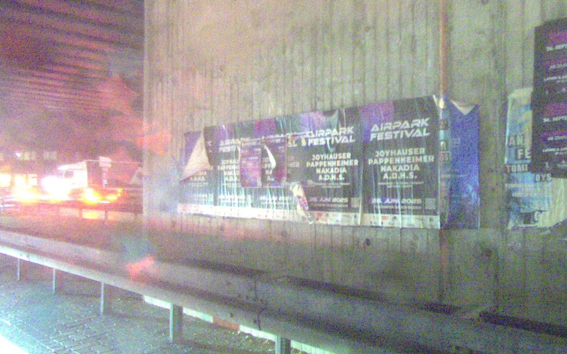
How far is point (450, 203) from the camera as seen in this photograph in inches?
104

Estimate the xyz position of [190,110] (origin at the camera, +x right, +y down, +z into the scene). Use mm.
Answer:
(-935, -655, 4551)

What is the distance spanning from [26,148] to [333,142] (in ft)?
220

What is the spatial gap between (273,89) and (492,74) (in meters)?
1.80

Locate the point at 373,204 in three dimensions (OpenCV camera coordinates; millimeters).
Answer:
(625, 187, 2998)

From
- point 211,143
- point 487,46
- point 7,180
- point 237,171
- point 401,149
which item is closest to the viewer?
point 487,46

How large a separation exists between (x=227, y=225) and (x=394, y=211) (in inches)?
72.0

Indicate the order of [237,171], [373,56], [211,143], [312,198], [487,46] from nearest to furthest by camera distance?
[487,46] → [373,56] → [312,198] → [237,171] → [211,143]

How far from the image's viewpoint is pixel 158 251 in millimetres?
9359

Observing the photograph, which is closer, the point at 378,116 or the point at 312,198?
the point at 378,116

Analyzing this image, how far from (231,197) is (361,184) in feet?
4.78

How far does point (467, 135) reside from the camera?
2629 mm

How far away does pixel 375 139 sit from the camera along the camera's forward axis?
9.88 ft

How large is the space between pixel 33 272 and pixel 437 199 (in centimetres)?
680

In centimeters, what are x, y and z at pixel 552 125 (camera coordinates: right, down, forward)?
(144, -27, 223)

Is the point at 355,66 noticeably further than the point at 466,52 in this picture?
Yes

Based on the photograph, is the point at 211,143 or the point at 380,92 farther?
the point at 211,143

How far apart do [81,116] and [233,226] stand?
21.2m

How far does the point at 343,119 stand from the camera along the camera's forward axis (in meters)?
3.15

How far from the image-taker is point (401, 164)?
2856mm

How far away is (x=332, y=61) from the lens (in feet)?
10.8

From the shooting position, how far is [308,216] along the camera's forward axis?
3.39m

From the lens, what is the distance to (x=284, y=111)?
366cm
